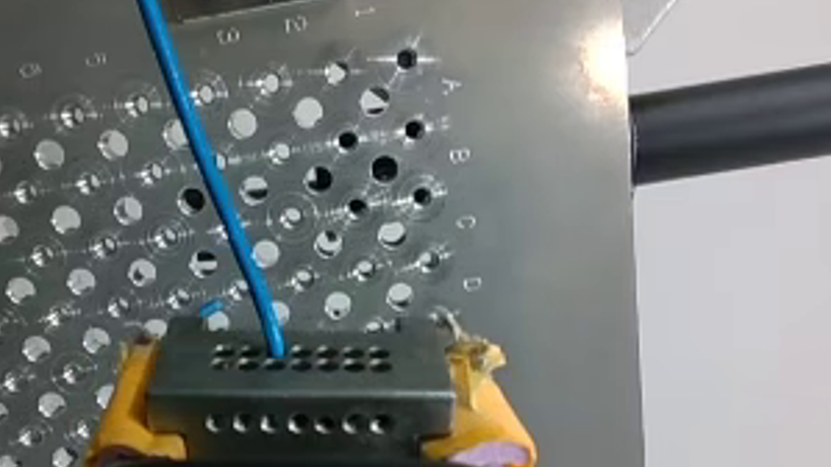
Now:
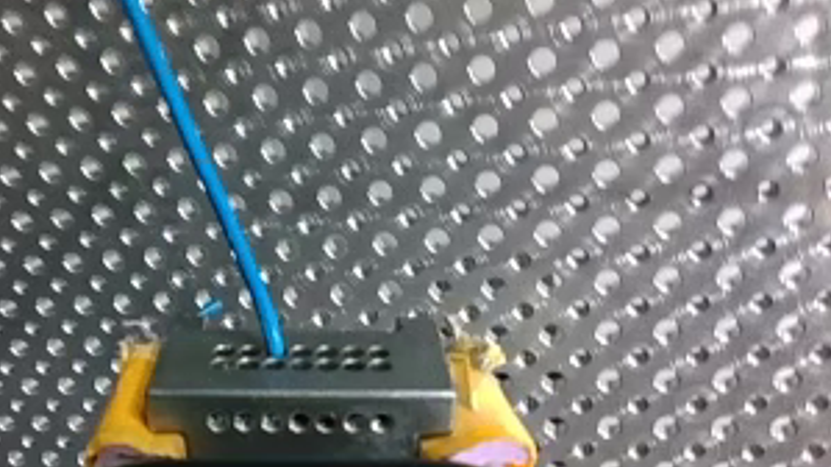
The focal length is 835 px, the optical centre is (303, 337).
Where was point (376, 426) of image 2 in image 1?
moved
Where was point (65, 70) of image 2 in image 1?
out of view
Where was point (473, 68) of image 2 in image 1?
out of view
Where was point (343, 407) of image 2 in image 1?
moved
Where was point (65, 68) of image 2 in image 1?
out of view
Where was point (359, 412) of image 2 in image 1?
moved
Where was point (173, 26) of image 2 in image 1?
out of view
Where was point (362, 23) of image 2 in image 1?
out of view
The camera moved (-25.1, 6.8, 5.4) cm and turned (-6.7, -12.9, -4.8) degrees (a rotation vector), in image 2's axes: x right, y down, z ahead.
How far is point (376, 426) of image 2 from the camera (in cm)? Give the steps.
Same point in image 1: it moved, so can't triangulate
Estimated depth ≈ 11.7 cm
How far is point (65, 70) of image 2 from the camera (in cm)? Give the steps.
Same point in image 1: out of view, so can't triangulate
Estimated depth ≈ 33.8 cm
